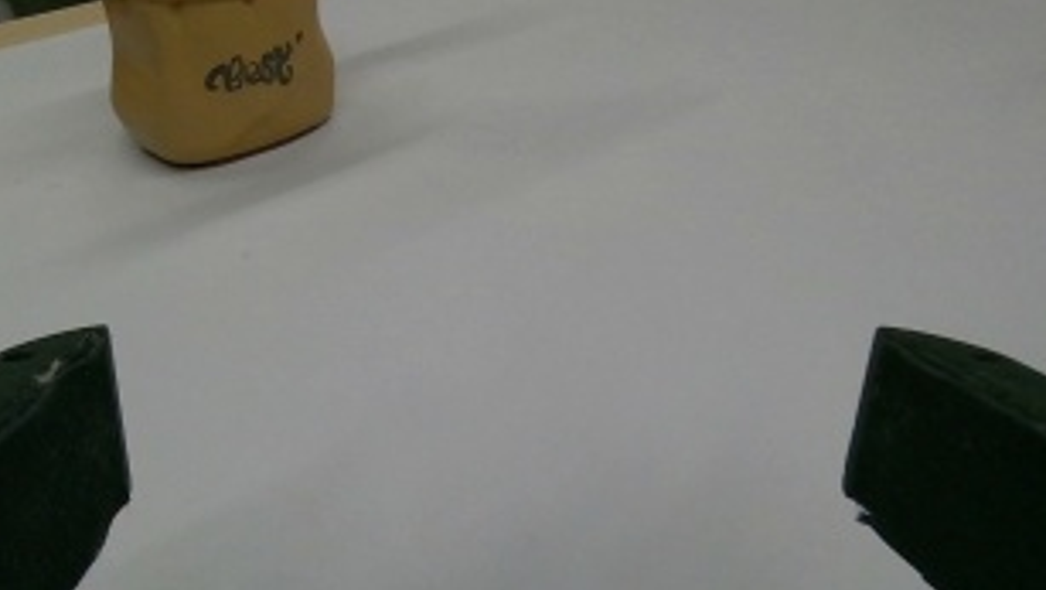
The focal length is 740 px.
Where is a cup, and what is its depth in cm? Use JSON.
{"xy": [216, 59], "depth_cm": 24.9}
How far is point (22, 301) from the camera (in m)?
0.220
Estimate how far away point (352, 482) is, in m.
0.171
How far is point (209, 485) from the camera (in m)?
0.172
